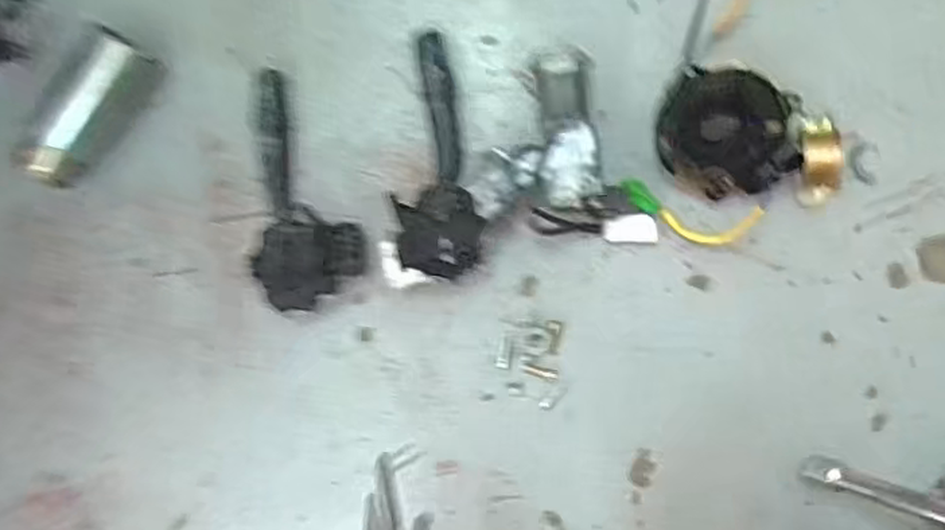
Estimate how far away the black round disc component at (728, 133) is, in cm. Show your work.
Edge pixels: (655, 146), (798, 146)
Real size ~ 10.7 cm
Apparent size = 798 - 655 = 143 px
Focal length ~ 770 px
Depth = focal length * real size / apparent size = 770 * 10.7 / 143 = 57.6 cm
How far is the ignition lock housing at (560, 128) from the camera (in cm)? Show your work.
Edge pixels: (556, 49), (555, 209)
Real size ~ 12.3 cm
Apparent size = sqrt((556 - 555)**2 + (209 - 49)**2) = 160 px
Depth = focal length * real size / apparent size = 770 * 12.3 / 160 = 59.2 cm
